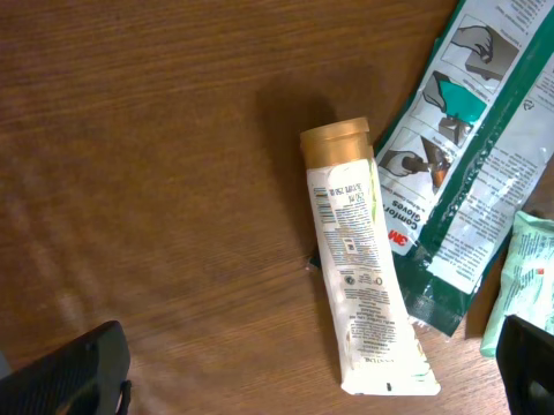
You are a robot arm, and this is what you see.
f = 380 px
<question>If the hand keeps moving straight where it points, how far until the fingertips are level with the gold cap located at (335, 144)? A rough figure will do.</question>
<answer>About 6 inches, forward only.</answer>
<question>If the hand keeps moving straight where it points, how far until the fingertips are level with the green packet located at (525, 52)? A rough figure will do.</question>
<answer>About 9 inches, forward only.</answer>
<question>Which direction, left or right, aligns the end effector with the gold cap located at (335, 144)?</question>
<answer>The gold cap located at (335, 144)? right.</answer>
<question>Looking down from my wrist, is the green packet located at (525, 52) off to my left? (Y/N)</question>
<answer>N.</answer>
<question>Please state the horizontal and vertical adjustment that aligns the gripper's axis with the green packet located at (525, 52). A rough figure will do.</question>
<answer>Go 6 inches right and 2 inches up.</answer>
